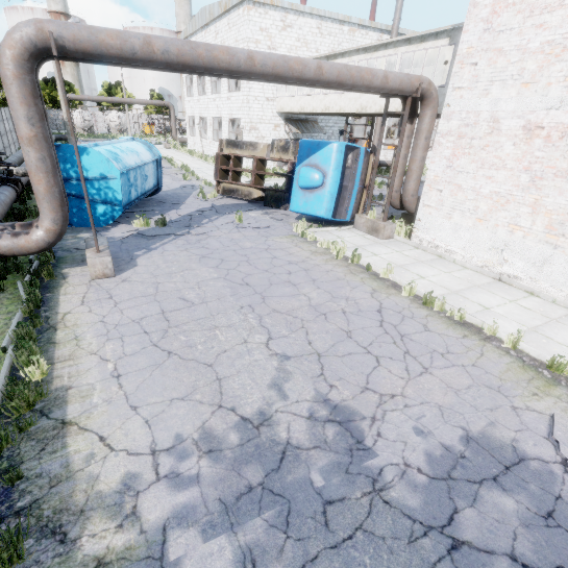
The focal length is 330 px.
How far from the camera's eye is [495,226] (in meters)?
10.2

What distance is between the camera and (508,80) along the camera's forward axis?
9445 mm

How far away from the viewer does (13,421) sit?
444 cm

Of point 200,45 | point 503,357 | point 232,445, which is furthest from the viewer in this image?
point 200,45

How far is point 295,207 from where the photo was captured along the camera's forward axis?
13.9m

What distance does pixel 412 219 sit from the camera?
49.2 feet

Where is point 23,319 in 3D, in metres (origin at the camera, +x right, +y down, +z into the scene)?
(-5.40, 0.75, 6.72)

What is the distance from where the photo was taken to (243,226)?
1352cm

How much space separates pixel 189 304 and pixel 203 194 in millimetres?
11535

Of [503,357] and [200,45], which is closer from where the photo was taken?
[503,357]

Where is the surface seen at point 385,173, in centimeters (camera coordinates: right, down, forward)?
(899, -976, 3074)

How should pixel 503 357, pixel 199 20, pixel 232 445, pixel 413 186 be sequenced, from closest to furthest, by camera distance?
pixel 232 445 < pixel 503 357 < pixel 413 186 < pixel 199 20

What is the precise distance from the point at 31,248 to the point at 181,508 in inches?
283

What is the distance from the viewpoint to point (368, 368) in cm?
600

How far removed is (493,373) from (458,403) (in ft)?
4.29

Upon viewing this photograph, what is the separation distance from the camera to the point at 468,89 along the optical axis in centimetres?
1038

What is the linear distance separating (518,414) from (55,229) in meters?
10.0

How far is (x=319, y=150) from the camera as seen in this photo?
13043 millimetres

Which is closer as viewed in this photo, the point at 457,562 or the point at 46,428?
the point at 457,562

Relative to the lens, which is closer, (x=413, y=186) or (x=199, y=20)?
(x=413, y=186)

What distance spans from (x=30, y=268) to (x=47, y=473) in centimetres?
711

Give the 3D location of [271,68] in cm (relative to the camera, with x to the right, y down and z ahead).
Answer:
(-33, -547, 885)

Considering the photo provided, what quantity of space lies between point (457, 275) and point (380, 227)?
3728 millimetres
